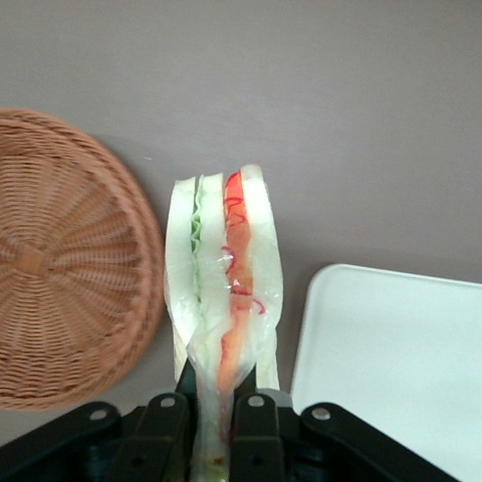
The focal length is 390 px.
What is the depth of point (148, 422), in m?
0.11
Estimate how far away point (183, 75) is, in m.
0.39
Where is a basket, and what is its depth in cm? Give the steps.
Pixel: (45, 251)
Edge pixels: (46, 115), (46, 408)
Apparent span = 408 − 115 = 293 px
Physical span ≈ 28.2 cm
Distance = focal length × physical span / apparent span = 390 × 28.2 / 293 = 37.5 cm
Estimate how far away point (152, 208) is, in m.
0.41
